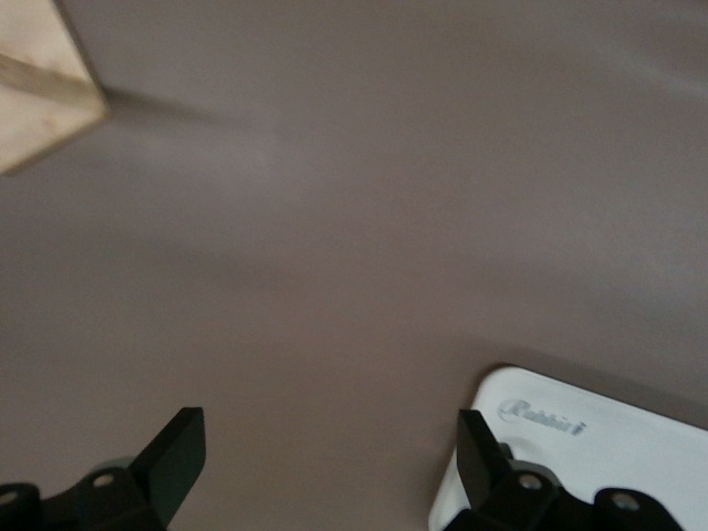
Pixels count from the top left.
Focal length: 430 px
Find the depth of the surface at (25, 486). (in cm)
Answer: 11.0
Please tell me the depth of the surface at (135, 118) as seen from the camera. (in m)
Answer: 0.457
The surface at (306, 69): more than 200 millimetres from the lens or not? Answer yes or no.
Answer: Yes
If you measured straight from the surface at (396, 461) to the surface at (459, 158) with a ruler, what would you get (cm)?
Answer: 33.0
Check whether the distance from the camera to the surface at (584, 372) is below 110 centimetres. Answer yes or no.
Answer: Yes
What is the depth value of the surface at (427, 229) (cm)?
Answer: 43.6
